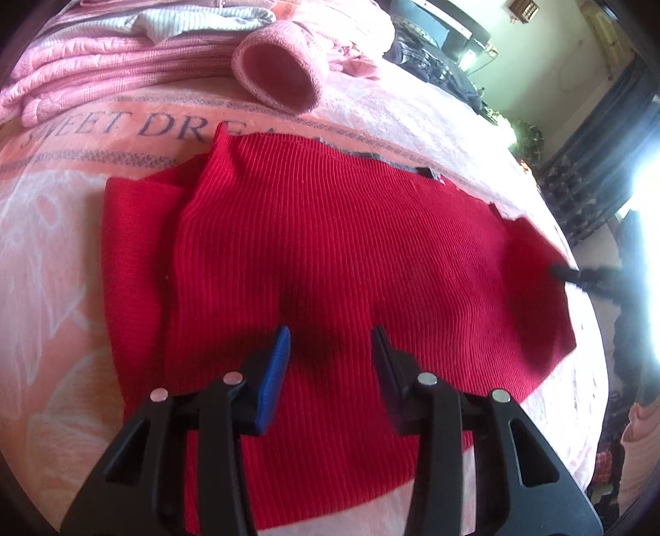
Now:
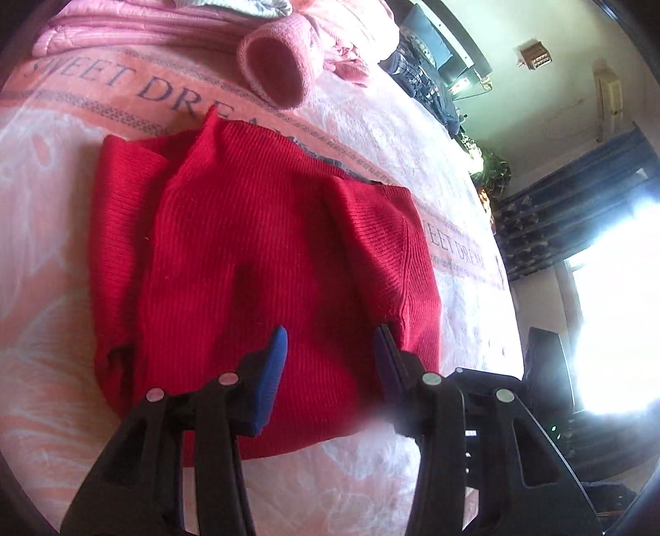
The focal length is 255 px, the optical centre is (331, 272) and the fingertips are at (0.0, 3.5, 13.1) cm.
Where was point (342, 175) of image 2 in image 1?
[384, 167]
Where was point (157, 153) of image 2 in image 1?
[167, 184]
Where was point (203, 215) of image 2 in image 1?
[228, 238]
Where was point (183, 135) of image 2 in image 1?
[194, 160]
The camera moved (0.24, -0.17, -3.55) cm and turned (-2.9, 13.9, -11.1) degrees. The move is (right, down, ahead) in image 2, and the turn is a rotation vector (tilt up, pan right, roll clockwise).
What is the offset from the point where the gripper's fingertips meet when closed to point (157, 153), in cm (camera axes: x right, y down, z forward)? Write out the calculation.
Match in image 1: (167, 184)
Lens distortion: too large to triangulate
Estimated depth: about 14.9 cm
Right of the camera: about -13.7 cm
Down from the camera: about -9.4 cm
Offset = (right, down, depth) - fingertips = (-13.7, -9.4, 14.9) - (0.0, 3.5, 13.1) = (-13.7, -12.9, 1.8) cm
Would the fingertips close on that exact spot? no
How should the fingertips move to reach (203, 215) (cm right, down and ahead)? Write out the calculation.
Match in image 1: (228, 238)
Lens distortion: too large to triangulate
Estimated depth: about 15.7 cm
Right of the camera: about -8.8 cm
Down from the camera: about -3.9 cm
Offset = (right, down, depth) - fingertips = (-8.8, -3.9, 15.7) - (0.0, 3.5, 13.1) = (-8.8, -7.4, 2.6) cm
Would the fingertips close on that exact spot? no
